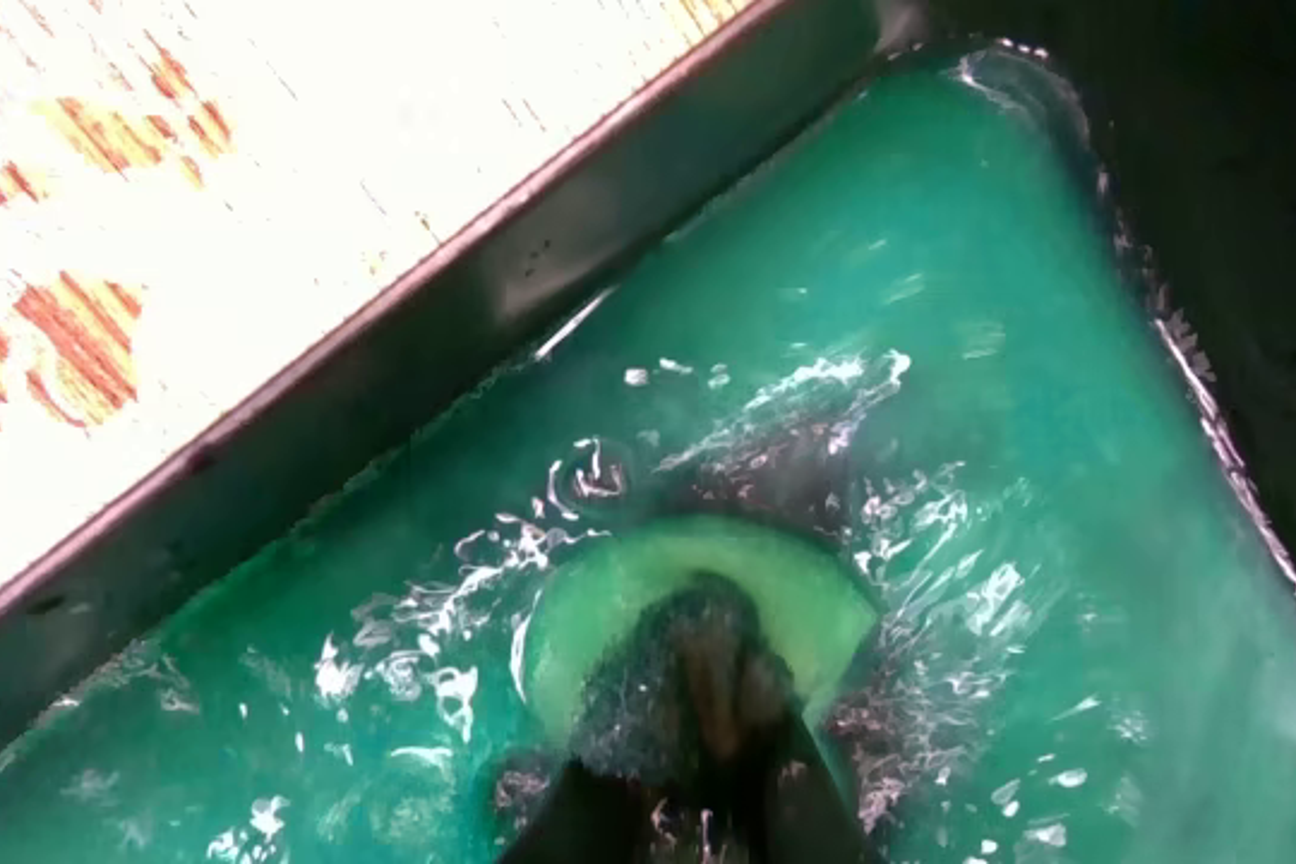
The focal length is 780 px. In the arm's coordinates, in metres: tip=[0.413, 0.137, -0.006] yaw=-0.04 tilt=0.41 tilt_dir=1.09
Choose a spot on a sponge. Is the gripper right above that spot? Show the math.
Sponge: at (805, 601)
Going straight down, the gripper lands at: (692, 710)
Gap right in the image: about 0.014 m
Gap up in the image: about 0.014 m
Image right, in the arm's axes = (cos(yaw), sin(yaw)) = (cos(-0.04), sin(-0.04)) = (0.999, -0.040)
Image up, in the arm's axes = (-sin(yaw), cos(yaw)) = (0.040, 0.999)
Move = gap right * image right + gap up * image up = 0.014 * (0.999, -0.040) + 0.014 * (0.040, 0.999) = (0.015, 0.013) m
Target = tip + move = (0.413, 0.137) + (0.015, 0.013) = (0.428, 0.150) m
Distance to move = sqrt(0.015^2 + 0.013^2) = 0.01985 m
Lined up (within 0.02 m)? 0.01985 < 0.02, so yes
